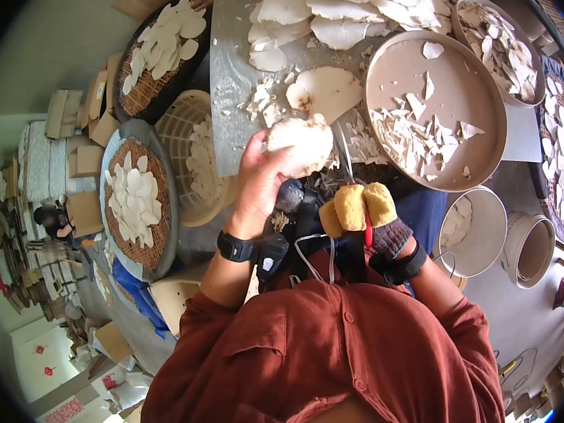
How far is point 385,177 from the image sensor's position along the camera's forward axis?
0.575m

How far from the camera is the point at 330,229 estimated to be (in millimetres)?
360

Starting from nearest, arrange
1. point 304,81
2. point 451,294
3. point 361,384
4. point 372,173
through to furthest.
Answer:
point 361,384
point 451,294
point 304,81
point 372,173

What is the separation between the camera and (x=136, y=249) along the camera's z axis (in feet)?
3.335

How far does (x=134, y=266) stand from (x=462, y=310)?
4.742 feet

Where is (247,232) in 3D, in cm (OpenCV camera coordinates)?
(-4.7, 2.8, 29.2)

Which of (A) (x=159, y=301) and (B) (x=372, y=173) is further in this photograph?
(A) (x=159, y=301)

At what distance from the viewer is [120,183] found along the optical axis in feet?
2.879

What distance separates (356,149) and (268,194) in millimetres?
197

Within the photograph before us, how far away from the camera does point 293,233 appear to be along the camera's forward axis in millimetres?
436

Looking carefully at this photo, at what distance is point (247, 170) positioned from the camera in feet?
0.927

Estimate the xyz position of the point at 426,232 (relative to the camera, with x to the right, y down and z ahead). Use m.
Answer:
(0.275, 0.041, 0.350)

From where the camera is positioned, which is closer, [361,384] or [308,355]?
[361,384]

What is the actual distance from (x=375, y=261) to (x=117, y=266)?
184.8 cm

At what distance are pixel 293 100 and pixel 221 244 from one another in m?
0.291

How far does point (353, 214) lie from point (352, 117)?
208 millimetres

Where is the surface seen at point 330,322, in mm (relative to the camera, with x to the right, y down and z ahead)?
(49, 114, 198)

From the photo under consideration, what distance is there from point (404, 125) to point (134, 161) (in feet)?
3.685

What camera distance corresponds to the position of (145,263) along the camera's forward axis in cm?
101.3

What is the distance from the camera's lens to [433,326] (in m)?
0.163

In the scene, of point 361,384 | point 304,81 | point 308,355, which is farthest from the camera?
point 304,81

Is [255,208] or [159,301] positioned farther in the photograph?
[159,301]

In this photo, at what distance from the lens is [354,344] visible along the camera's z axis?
0.175 m
